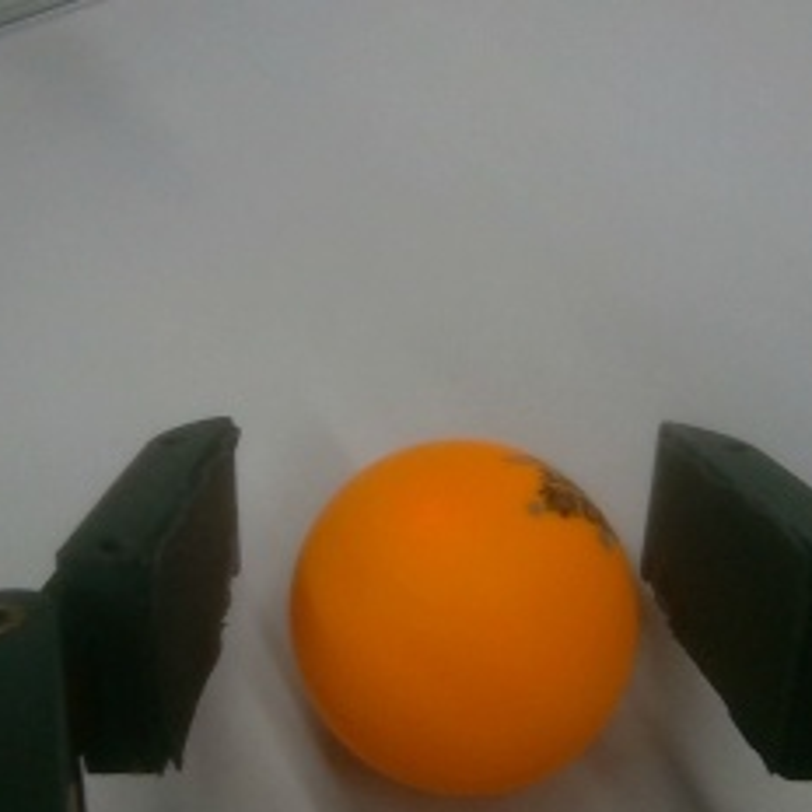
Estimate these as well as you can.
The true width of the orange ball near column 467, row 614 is 4 cm.
